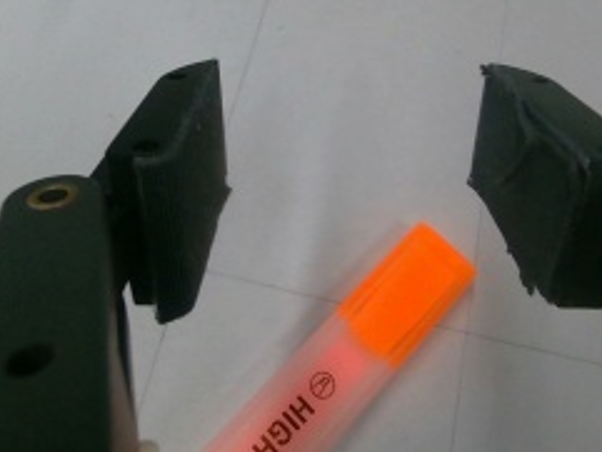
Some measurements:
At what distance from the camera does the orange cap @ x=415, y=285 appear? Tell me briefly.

From where the picture was taken, the orange cap @ x=415, y=285 is about 6.3in away.

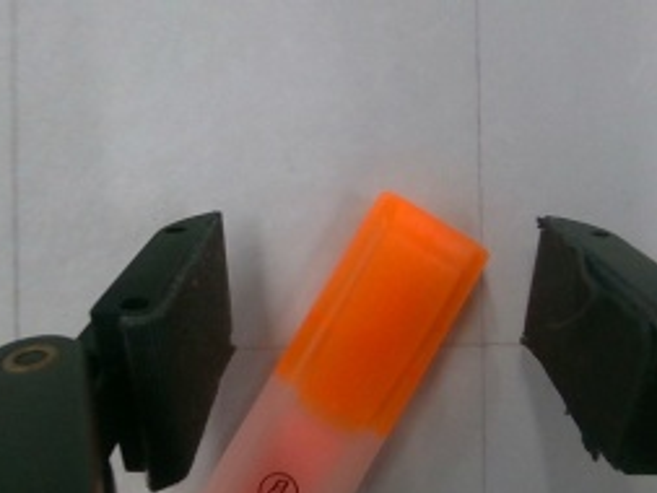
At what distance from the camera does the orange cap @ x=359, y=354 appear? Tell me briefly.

From where the picture was taken, the orange cap @ x=359, y=354 is about 3.9in away.

